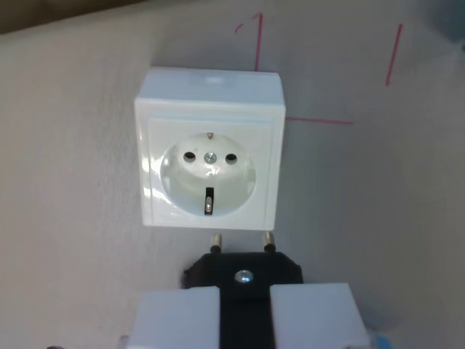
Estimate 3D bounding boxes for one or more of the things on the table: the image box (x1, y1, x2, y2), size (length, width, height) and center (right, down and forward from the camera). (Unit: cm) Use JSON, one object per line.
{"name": "white power socket", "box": [135, 68, 286, 230], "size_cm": [6.1, 5.9, 5.0], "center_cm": [-0.9, -1.5, 20.5]}

